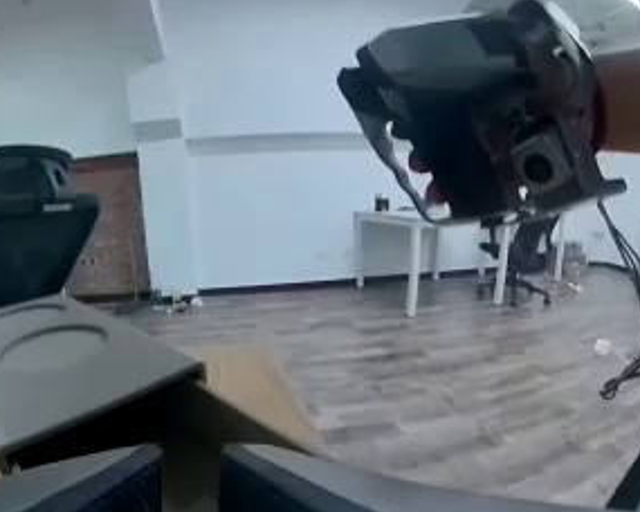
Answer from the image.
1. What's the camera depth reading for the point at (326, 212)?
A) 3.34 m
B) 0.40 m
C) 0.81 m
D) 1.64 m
A) 3.34 m
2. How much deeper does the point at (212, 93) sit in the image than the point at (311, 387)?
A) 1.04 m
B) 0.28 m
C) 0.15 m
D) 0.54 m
A) 1.04 m
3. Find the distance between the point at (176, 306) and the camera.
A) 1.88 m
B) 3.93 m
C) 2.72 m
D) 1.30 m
C) 2.72 m
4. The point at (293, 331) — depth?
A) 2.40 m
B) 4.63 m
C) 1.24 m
A) 2.40 m
